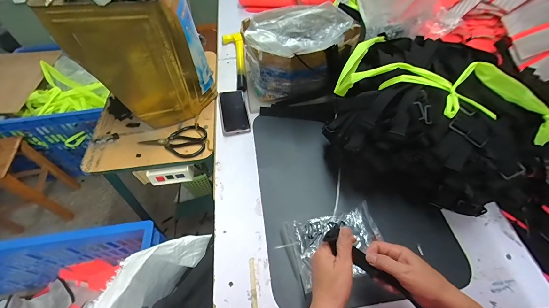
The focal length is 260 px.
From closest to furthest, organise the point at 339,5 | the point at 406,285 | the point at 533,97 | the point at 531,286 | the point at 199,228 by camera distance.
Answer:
the point at 406,285
the point at 531,286
the point at 533,97
the point at 339,5
the point at 199,228

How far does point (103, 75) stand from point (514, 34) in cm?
111.1

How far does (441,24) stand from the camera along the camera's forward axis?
858mm

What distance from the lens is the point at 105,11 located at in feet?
1.592

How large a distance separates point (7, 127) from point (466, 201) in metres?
1.657

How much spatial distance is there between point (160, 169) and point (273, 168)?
28.8 cm

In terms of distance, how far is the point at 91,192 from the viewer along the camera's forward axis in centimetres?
141.5

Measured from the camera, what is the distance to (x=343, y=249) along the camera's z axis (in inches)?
14.70

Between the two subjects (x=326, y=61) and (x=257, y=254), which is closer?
(x=257, y=254)

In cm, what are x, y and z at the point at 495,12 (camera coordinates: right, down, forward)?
(71.4, -45.6, 84.5)

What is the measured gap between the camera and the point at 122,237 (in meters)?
0.775

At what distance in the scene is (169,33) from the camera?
0.545 m

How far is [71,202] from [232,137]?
45.99 inches

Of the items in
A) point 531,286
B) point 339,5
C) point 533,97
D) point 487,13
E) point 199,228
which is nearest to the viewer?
point 531,286

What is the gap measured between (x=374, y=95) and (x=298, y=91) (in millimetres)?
231

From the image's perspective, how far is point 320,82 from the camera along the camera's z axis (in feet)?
2.212

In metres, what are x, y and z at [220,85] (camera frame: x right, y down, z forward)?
(-0.171, -0.215, 0.823)

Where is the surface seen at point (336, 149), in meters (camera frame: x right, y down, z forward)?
(0.137, -0.011, 0.578)

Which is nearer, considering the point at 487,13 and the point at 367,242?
the point at 367,242

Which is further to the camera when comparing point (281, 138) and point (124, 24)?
point (281, 138)

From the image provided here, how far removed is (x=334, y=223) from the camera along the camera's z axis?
55.4cm

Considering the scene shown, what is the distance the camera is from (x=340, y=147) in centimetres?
55.6

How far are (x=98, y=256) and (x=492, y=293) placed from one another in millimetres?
1035
